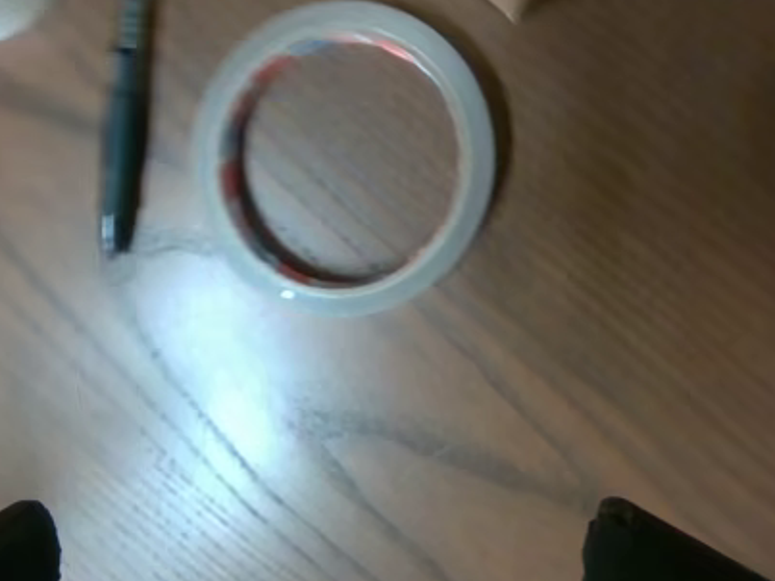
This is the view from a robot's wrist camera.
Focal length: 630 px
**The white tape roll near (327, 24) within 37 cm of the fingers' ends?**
yes

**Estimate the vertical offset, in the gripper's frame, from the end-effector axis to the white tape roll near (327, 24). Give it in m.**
0.08 m up

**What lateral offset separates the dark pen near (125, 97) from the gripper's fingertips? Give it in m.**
0.06 m left

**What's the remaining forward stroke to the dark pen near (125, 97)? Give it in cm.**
15 cm

